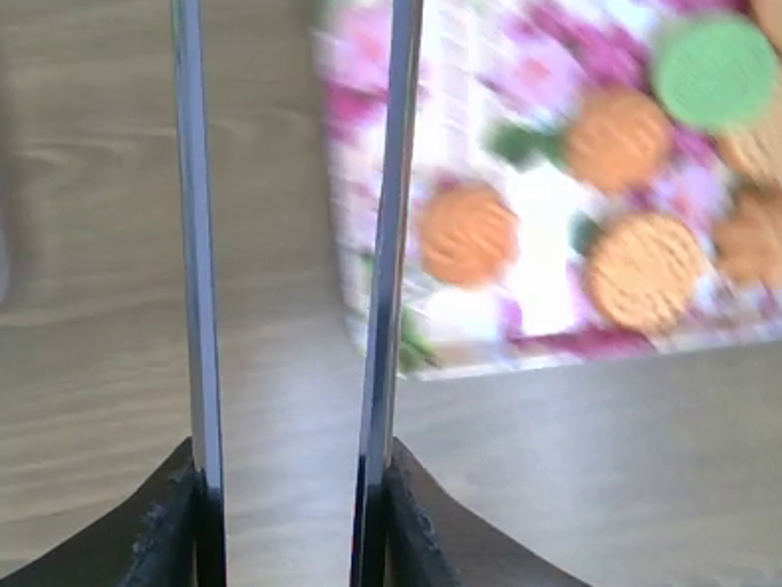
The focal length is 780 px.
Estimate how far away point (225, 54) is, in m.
0.31
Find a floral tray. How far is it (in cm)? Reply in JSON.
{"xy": [548, 4], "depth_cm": 30.4}
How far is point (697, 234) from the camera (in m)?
0.33
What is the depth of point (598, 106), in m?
0.30
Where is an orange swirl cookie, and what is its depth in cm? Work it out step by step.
Pixel: (465, 223)
Edge pixels: (468, 185), (468, 286)
Size in the image = 286 - 185 = 101 px
True size ~ 4.0 cm
Depth = focal length * true size / size in the image = 780 * 4.0 / 101 = 30.9 cm
